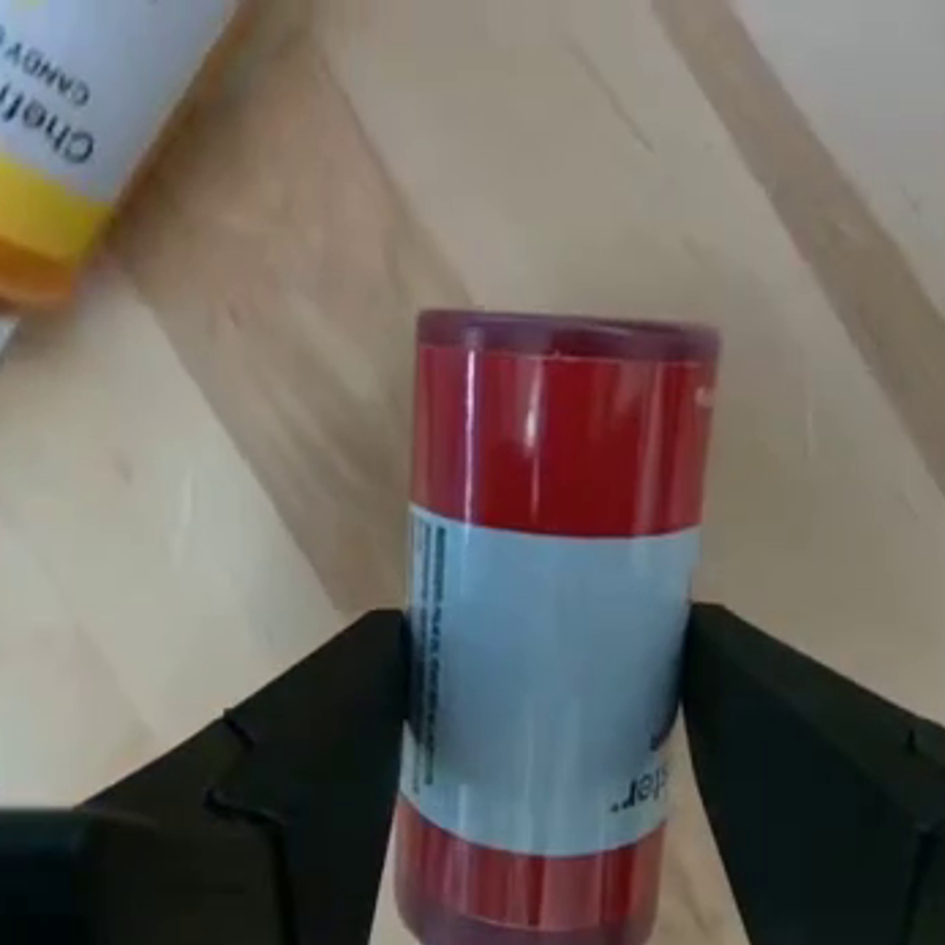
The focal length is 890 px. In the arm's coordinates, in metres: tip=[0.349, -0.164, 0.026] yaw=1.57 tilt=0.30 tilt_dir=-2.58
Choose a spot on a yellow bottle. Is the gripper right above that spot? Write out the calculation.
Yellow bottle: at (23, 93)
Where the gripper would land: (550, 651)
Error right in the image ≈ -0.067 m
Error up in the image ≈ 0.070 m
Image right, in the arm's axes = (cos(yaw), sin(yaw)) = (cos(1.57), sin(1.57)) = (0.001, 1.000)
Image up, in the arm's axes = (-sin(yaw), cos(yaw)) = (-1.000, 0.001)
Move = error right × image right + error up × image up = -0.067 × (0.001, 1.000) + 0.070 × (-1.000, 0.001) = (-0.070, -0.067) m
Goal = tip + move = (0.349, -0.164) + (-0.070, -0.067) = (0.279, -0.231) m
Distance to move = √((-0.070)² + (-0.067)²) = 0.097 m
Lined up (within 0.02 m)? 0.097 ≥ 0.02, so no
